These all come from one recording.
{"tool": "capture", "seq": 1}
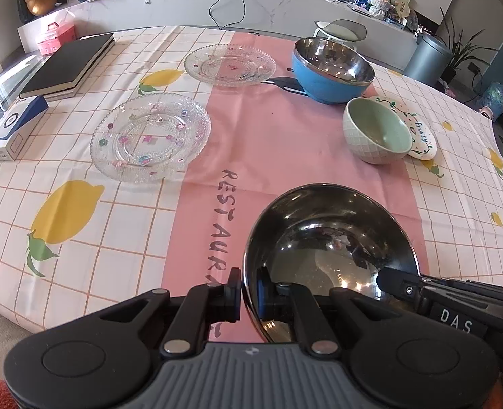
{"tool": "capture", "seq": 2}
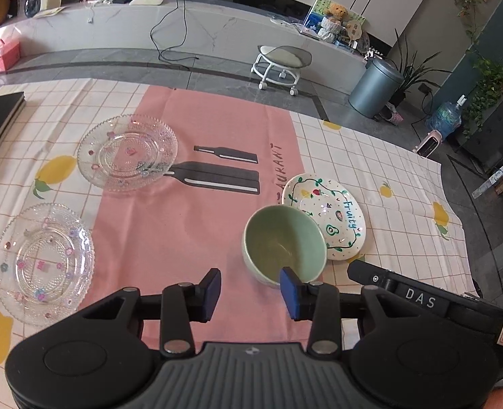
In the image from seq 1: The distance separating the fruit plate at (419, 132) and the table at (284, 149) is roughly 28 centimeters.
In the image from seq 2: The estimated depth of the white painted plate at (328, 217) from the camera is 37 centimeters.
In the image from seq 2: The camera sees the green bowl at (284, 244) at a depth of 32 centimeters.
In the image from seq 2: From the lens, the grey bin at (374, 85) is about 140 centimeters away.
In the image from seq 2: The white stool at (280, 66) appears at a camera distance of 124 centimeters.
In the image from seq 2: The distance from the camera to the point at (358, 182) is 45 centimeters.
